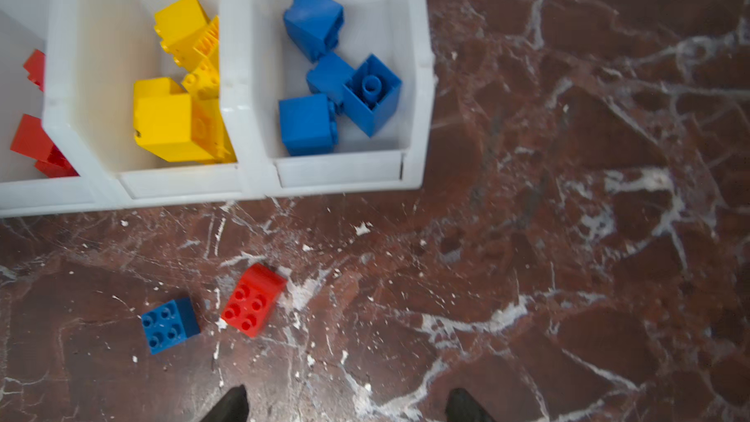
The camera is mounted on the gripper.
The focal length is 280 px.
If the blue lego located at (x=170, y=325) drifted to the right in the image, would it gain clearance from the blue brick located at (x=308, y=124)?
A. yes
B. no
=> B
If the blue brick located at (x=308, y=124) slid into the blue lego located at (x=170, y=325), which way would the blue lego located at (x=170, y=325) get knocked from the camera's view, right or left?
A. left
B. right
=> A
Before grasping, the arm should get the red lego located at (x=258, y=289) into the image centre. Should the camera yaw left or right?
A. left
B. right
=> A
